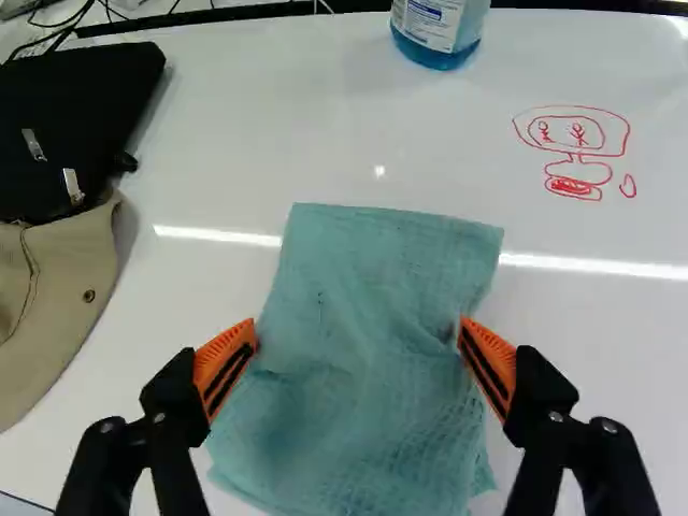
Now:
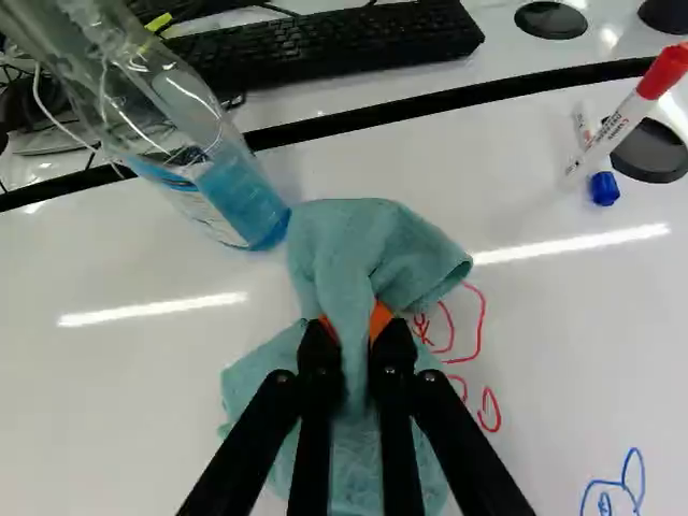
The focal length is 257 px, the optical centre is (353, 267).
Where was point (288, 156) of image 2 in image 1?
hidden
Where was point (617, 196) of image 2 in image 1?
out of view
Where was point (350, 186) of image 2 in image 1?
[522, 41]
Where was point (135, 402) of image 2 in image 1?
[345, 145]
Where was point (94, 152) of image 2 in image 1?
out of view
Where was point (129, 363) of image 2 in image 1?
[338, 123]
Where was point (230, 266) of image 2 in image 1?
[420, 76]
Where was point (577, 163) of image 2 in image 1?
out of view
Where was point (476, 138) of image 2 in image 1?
[627, 31]
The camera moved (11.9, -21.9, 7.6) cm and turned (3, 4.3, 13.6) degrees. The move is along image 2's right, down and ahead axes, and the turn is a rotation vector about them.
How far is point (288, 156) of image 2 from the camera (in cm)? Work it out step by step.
Match in image 1: hidden, so can't triangulate
Depth: about 28.6 cm
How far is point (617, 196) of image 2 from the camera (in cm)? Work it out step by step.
Match in image 1: out of view, so can't triangulate
Depth: about 21.4 cm
